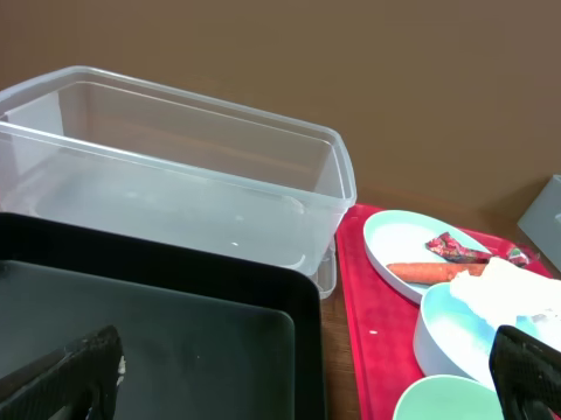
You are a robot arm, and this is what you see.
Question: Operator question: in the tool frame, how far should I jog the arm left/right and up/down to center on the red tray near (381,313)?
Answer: 69 mm to the right and 176 mm down

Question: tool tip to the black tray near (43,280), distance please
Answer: 285 mm

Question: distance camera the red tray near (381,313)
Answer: 364 mm

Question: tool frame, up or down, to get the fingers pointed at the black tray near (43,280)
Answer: down

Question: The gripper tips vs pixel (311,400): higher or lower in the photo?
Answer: higher

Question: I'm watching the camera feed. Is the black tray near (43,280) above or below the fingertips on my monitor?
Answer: above

